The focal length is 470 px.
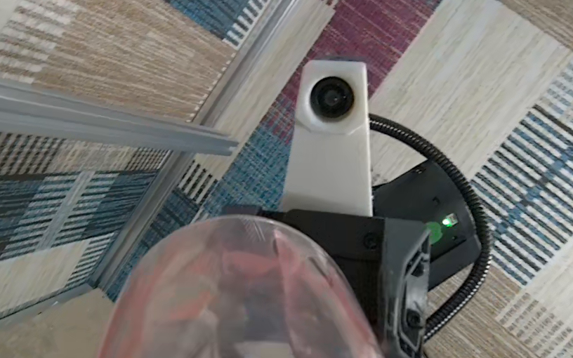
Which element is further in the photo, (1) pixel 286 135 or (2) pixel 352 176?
(1) pixel 286 135

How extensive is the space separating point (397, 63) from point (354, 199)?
0.59 meters

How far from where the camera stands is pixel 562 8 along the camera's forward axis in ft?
2.45

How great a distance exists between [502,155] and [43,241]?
71.4 centimetres

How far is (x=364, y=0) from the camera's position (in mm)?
809

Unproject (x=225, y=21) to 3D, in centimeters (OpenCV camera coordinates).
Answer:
(-9.7, -22.4, 71.5)

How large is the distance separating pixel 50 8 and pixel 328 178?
12.55 inches

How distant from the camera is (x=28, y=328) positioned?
69.5cm

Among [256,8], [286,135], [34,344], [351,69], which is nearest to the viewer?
[351,69]

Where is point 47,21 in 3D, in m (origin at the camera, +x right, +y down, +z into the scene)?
(-0.223, -0.136, 0.419)

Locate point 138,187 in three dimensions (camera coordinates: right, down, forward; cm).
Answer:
(-27.4, 1.4, 83.7)

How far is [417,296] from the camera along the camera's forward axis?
0.23 m

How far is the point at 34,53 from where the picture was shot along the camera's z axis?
1.417ft

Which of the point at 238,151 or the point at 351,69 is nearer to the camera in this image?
the point at 351,69

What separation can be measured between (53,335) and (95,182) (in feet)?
0.79

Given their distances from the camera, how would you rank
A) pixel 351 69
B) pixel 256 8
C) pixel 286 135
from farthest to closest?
pixel 286 135 > pixel 256 8 > pixel 351 69

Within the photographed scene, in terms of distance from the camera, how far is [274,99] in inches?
33.40

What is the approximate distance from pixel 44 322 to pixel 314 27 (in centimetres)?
64.4

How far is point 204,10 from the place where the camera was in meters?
0.64

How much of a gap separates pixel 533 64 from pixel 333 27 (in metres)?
0.31

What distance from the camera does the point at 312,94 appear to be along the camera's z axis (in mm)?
243

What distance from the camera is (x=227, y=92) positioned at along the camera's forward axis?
84.4 cm

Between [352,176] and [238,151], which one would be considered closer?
[352,176]
